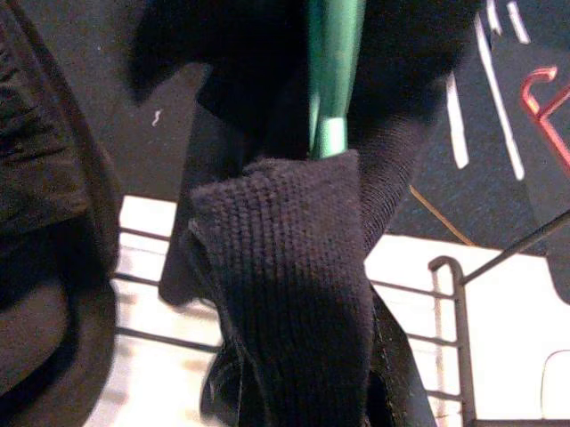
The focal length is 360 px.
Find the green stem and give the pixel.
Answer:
(331, 72)

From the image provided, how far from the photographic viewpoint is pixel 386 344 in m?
0.068

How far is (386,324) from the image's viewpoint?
0.072 meters

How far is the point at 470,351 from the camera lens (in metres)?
0.844

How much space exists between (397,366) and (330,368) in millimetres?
16

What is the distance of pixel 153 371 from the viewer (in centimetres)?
75.3

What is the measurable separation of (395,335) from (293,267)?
1.19 inches

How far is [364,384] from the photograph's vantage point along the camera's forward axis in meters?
0.060

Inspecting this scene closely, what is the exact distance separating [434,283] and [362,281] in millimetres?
966

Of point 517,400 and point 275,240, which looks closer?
point 275,240

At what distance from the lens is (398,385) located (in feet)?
0.211

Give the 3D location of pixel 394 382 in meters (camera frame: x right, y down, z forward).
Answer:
(0.020, 0.031, 0.065)

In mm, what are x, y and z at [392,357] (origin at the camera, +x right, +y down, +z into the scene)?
(20, 28, 67)

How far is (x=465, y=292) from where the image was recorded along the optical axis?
91.9cm

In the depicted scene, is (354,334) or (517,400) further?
(517,400)

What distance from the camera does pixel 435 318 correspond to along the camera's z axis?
0.883m

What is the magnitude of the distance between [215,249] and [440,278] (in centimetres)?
99.5

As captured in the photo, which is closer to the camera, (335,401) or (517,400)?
(335,401)
